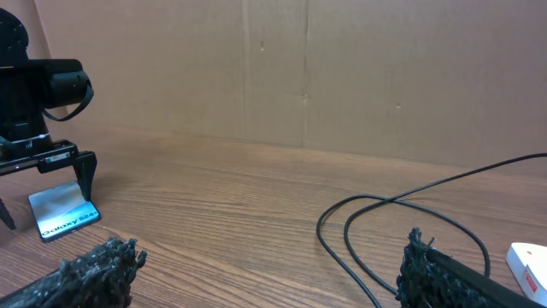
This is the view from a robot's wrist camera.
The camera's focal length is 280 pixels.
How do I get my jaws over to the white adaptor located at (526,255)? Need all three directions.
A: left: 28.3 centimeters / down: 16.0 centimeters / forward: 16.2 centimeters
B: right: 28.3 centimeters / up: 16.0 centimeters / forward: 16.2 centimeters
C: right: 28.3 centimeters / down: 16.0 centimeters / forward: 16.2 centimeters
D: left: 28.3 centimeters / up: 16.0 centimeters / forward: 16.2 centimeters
C

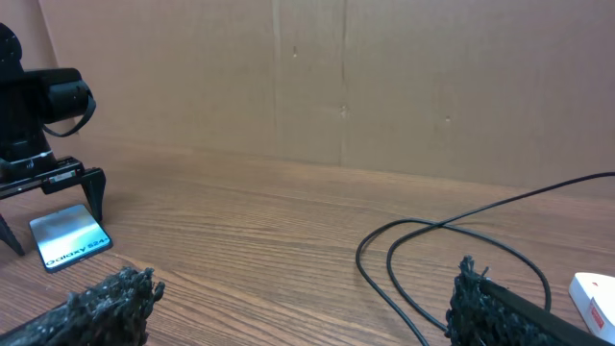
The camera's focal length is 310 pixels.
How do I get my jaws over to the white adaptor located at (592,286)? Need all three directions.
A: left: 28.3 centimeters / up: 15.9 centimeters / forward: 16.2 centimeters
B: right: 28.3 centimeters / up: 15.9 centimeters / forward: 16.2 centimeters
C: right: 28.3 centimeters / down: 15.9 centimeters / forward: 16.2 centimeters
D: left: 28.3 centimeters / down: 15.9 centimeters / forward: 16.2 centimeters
C

